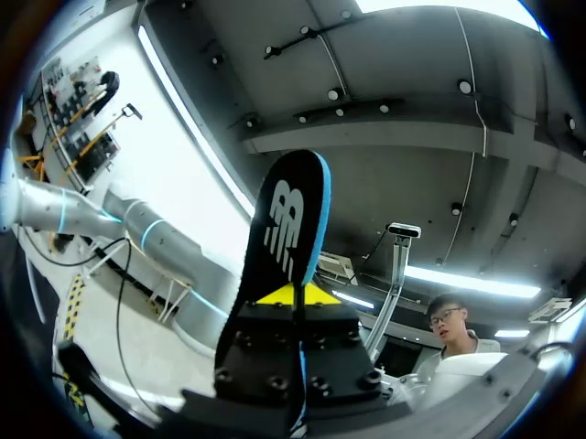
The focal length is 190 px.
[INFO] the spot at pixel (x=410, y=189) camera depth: 2.14 m.
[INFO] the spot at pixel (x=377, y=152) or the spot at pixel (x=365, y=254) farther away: The spot at pixel (x=365, y=254).
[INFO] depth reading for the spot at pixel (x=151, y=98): 1.95 m.
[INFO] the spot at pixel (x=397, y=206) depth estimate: 2.46 m.
